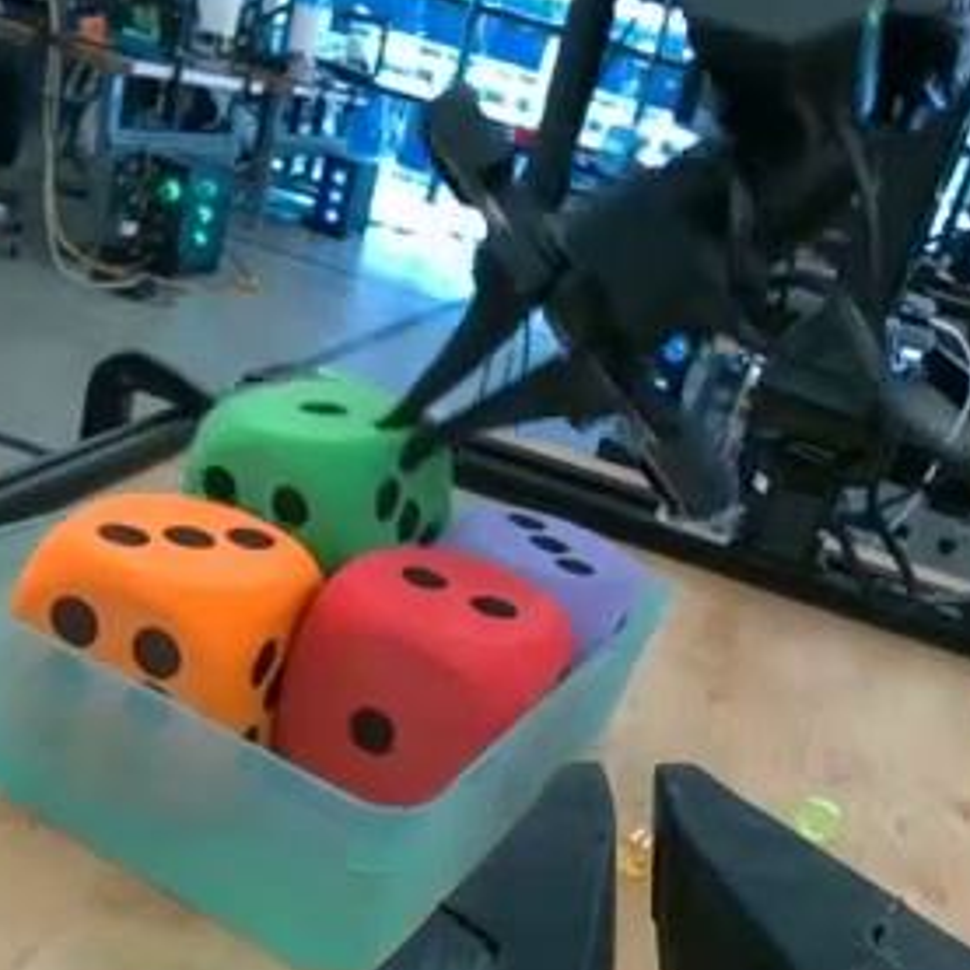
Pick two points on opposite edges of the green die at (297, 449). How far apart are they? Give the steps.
Physical size ≈ 9.7 cm
Endpoints: (219, 403), (440, 533)
Apparent size = √((440 − 219)² + (533 − 403)²) = 256 px
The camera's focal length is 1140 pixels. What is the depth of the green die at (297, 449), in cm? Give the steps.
Depth = focal length × physical size ÷ apparent size = 1140 × 9.7 ÷ 256 = 43.2 cm
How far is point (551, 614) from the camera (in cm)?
39.2
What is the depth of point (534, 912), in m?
0.075
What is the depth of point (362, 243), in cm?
561.0
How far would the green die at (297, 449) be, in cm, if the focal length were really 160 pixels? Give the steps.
Depth = focal length × physical size ÷ apparent size = 160 × 9.7 ÷ 256 = 6.1 cm
